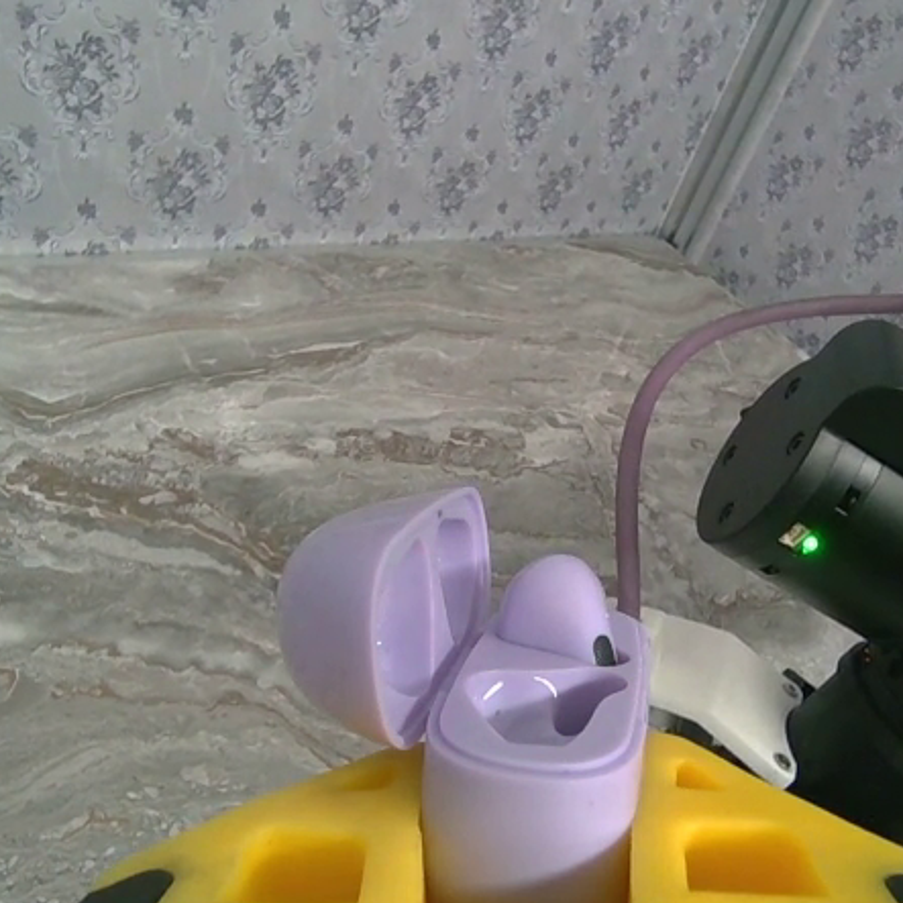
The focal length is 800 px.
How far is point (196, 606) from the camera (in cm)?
34.5
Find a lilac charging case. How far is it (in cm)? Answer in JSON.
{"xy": [514, 779], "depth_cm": 6.6}
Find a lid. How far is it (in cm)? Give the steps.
Pixel: (384, 596)
Edges: (385, 504), (385, 742)
Size in pixels = 742 - 504 = 238 px
True size ≈ 2.4 cm
Distance = focal length * true size / size in pixels = 800 * 2.4 / 238 = 8.1 cm
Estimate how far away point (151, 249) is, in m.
0.552
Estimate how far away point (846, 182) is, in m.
0.758
